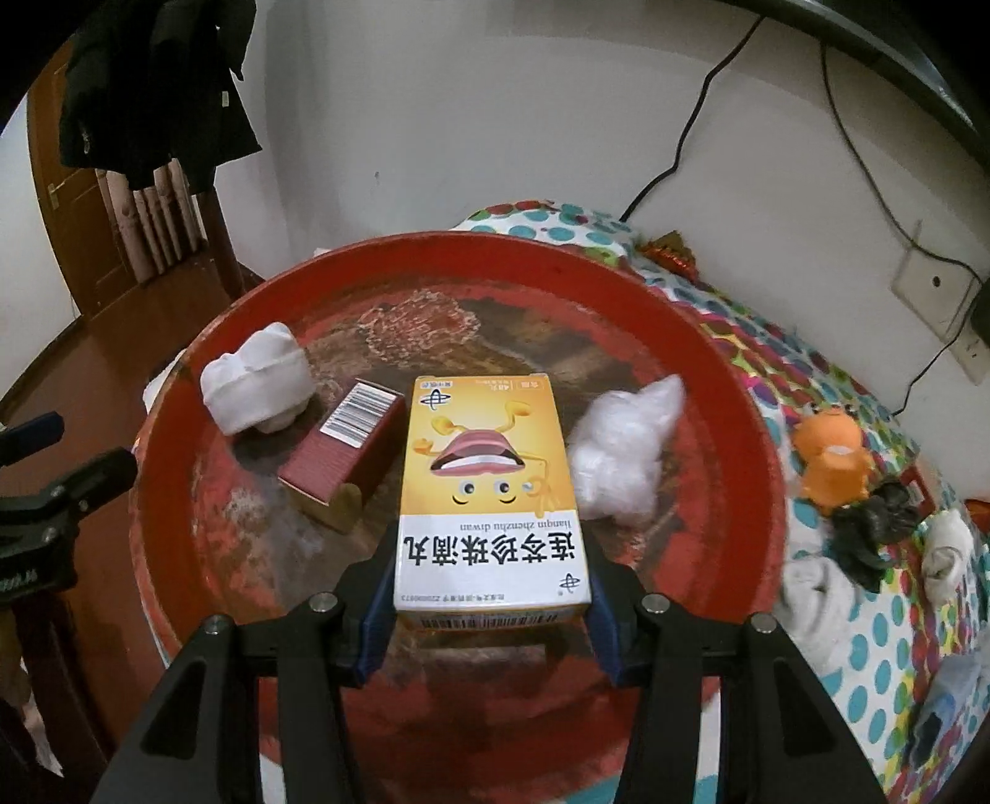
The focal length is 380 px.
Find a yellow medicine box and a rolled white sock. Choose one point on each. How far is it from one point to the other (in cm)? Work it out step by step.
Yellow medicine box: at (489, 489), depth ~ 10.8 cm
Rolled white sock: at (257, 387), depth ~ 15.1 cm
Difference across the image ~ 11.2 cm
Depth difference = 15.1 - 10.8 = 4.3 cm
Straight-line distance = sqrt(difference across the image**2 + depth difference**2) = sqrt(11.2**2 + 4.3**2) = 12.0 cm
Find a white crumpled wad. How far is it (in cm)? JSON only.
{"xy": [625, 446], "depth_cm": 15.0}
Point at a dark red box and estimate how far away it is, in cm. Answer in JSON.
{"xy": [344, 455], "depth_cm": 14.4}
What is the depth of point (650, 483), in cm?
14.9
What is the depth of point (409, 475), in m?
0.11
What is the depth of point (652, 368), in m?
0.23
